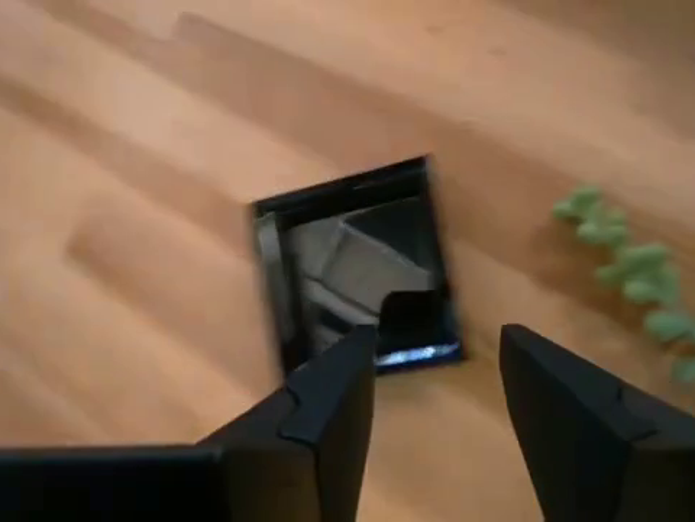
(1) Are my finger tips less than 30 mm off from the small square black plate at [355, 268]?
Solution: No
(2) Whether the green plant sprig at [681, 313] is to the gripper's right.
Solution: Yes
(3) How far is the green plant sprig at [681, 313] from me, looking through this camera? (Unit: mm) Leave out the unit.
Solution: 137
